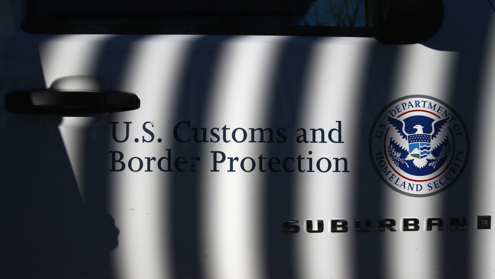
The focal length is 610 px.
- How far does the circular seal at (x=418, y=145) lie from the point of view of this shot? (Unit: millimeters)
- 1099mm
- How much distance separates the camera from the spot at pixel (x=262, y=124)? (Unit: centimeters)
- 108.7cm
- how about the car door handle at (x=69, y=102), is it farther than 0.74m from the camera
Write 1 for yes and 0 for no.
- 1
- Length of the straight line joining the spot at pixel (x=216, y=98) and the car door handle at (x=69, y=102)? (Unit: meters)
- 0.258m
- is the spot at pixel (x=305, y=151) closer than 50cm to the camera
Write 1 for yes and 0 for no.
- 0
